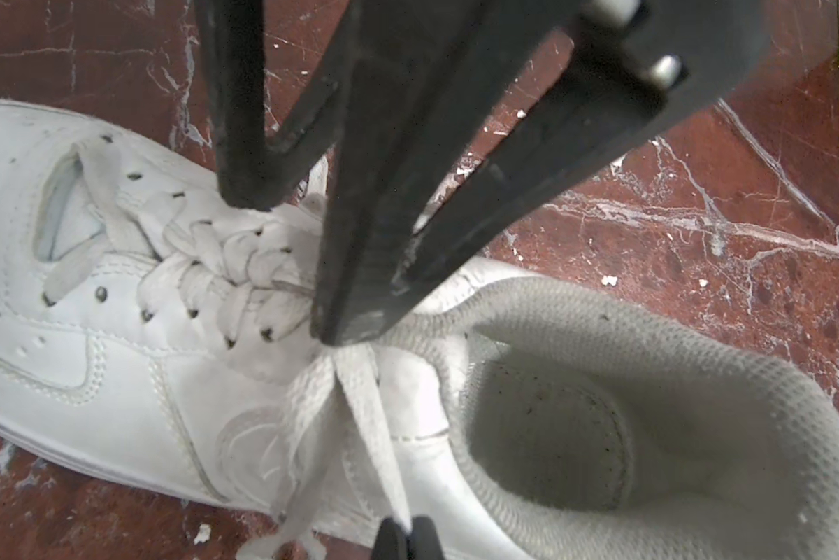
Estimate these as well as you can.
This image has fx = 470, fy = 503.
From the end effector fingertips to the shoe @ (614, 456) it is 114 millimetres.
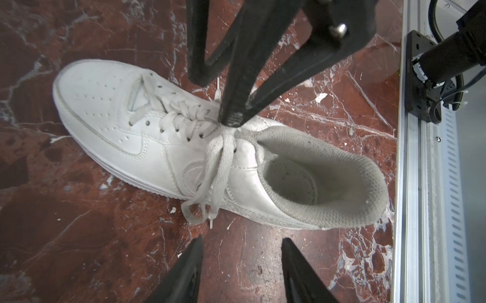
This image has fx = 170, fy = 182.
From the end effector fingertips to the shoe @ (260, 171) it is 46 millimetres.
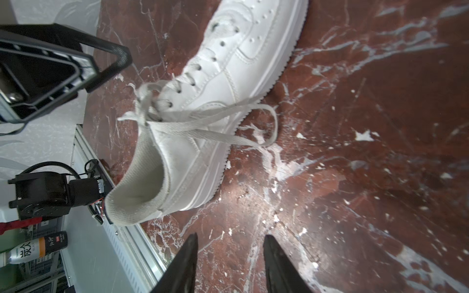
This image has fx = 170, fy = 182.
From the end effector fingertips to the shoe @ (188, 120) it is 93 millimetres.
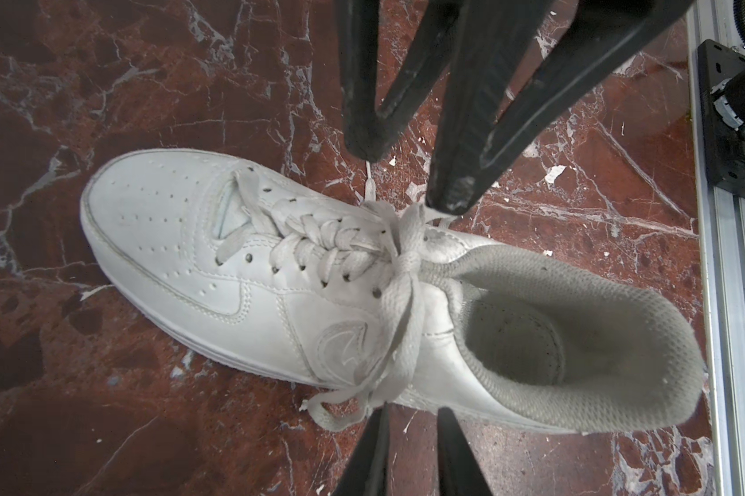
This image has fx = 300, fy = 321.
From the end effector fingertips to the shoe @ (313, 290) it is 67 millimetres.
